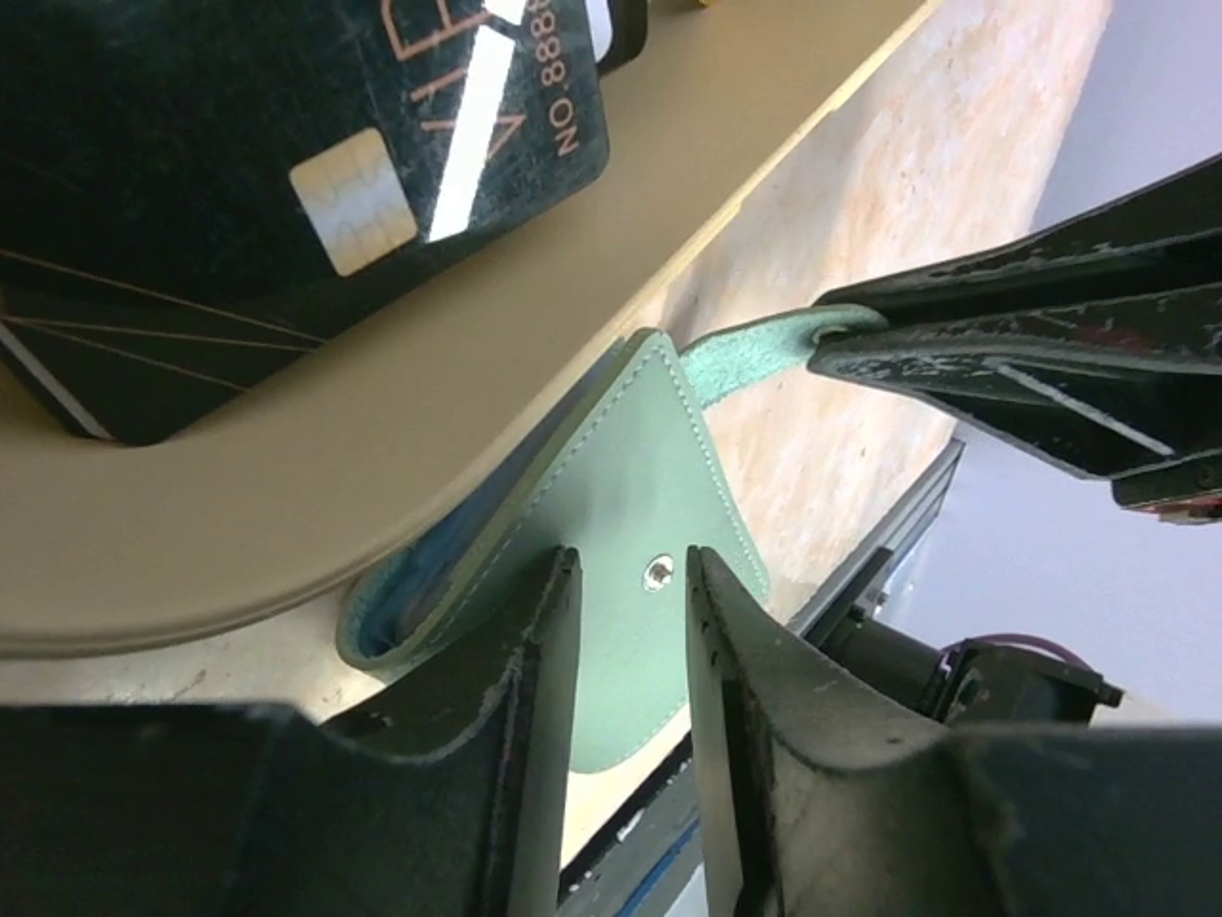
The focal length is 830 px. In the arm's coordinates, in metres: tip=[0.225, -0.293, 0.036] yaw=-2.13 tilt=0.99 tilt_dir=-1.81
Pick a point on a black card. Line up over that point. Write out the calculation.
Black card: at (172, 176)
Going straight down, the gripper lands at: (586, 546)
Gap right in the picture ~ -0.061 m
Gap up in the picture ~ 0.084 m
Picture right, in the arm's axes = (cos(yaw), sin(yaw)) = (cos(-2.13), sin(-2.13)) = (-0.531, -0.848)
Picture up, in the arm's axes = (-sin(yaw), cos(yaw)) = (0.848, -0.531)
Move = gap right * picture right + gap up * picture up = -0.061 * (-0.531, -0.848) + 0.084 * (0.848, -0.531) = (0.104, 0.007) m
Target = tip + move = (0.225, -0.293) + (0.104, 0.007) = (0.329, -0.286) m
Distance to move = sqrt(0.104**2 + 0.007**2) = 0.104 m
Lined up to begin with (within 0.02 m)? 0.104 >= 0.02, so no
